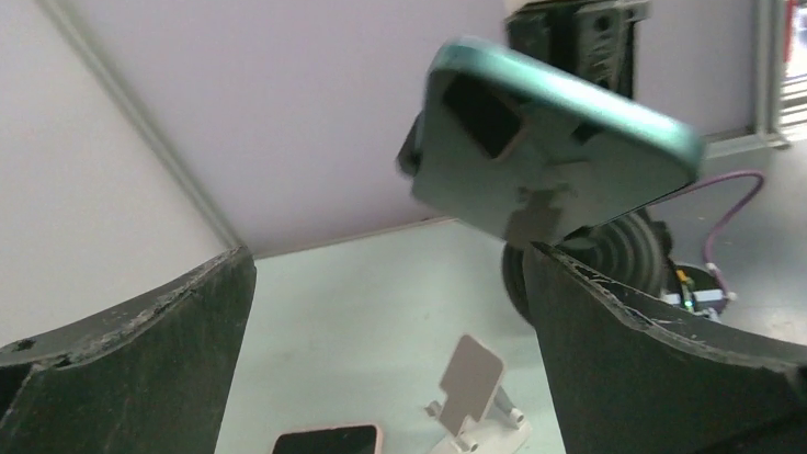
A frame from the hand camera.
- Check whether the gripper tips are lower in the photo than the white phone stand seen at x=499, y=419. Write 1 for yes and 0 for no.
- 0
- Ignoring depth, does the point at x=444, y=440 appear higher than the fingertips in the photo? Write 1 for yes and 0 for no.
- 0
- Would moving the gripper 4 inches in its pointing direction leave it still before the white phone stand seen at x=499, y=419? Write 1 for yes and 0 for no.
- 0
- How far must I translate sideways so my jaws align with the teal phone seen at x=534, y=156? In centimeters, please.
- right 4.3 centimeters
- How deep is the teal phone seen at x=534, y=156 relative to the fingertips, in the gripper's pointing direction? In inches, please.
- approx. 0.4 inches
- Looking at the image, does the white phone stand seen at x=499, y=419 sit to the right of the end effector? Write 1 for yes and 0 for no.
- 1
